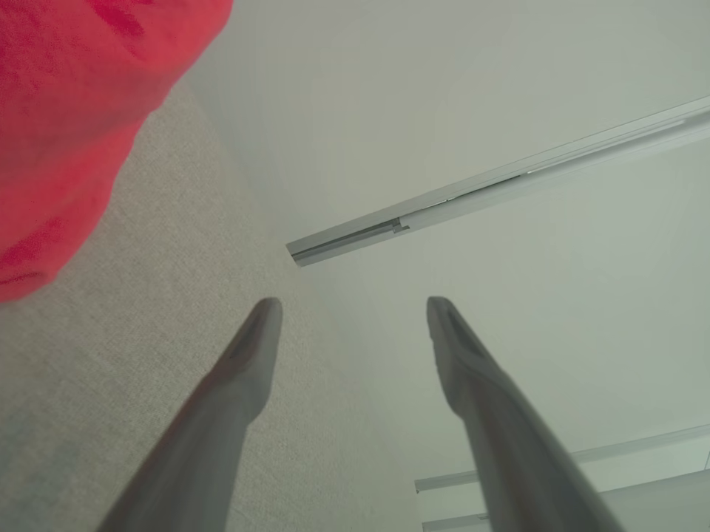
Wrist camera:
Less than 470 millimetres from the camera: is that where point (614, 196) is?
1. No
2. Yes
1.
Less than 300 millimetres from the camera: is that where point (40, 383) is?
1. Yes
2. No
1.
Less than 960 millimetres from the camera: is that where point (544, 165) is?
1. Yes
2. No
1.
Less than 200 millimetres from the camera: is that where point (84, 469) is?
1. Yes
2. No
1.
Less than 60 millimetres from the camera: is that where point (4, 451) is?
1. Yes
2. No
2.
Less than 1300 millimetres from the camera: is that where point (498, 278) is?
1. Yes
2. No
1.
